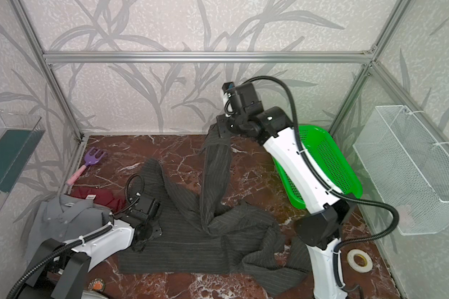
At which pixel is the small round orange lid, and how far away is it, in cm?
(96, 284), 82.4 cm
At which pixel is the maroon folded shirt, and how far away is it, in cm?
(104, 197), 101.8 cm
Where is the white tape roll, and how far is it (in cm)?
(353, 253), 88.4 cm
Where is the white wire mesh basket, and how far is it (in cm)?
(430, 198), 62.1 cm
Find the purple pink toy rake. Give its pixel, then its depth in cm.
(91, 157), 114.7 cm
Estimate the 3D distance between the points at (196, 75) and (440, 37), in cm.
74.9
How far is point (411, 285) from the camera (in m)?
0.840
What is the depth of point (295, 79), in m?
1.079
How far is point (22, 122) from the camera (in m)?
0.897
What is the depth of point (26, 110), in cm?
91.4
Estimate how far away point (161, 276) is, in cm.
84.3
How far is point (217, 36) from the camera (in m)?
0.943
